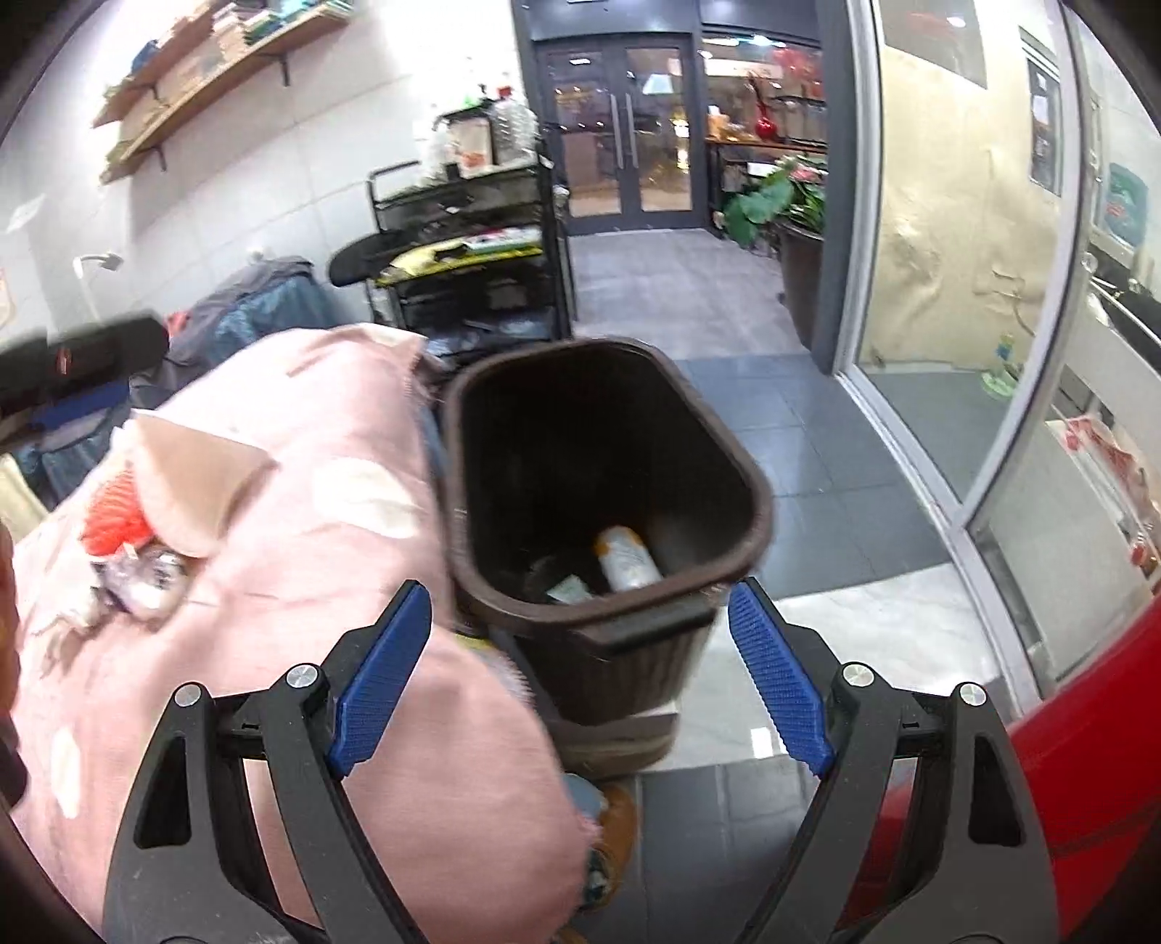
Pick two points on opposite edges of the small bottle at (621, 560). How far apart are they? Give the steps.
Physical size ≈ 6.1 cm
Endpoints: (602, 570), (646, 548)
Size in the image = √((646 - 602)² + (570 - 548)²) = 49 px
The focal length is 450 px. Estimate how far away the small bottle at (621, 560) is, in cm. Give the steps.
Depth = focal length · physical size / size in the image = 450 · 6.1 / 49 = 56.0 cm
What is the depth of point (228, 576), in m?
0.176
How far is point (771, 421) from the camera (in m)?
1.334
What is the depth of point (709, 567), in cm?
23.7
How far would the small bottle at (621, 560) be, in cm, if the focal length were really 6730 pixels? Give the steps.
Depth = focal length · physical size / size in the image = 6730 · 6.1 / 49 = 837.8 cm
